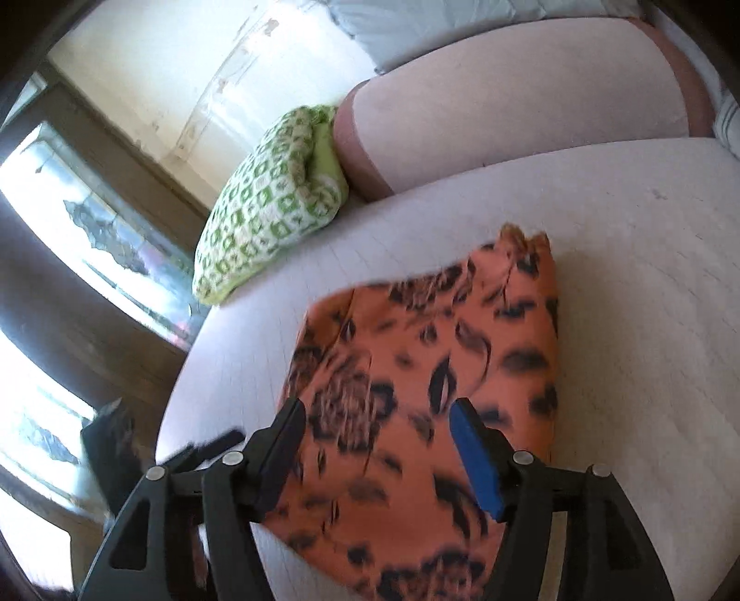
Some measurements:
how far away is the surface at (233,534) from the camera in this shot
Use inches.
1.8in
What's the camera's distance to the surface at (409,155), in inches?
18.2in
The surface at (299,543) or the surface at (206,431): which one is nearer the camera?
The surface at (299,543)
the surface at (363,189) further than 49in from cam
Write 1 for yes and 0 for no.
0
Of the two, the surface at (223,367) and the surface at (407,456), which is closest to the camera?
The surface at (407,456)
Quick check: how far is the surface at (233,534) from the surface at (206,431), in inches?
16.4in
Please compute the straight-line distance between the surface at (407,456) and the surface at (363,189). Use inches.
21.3in
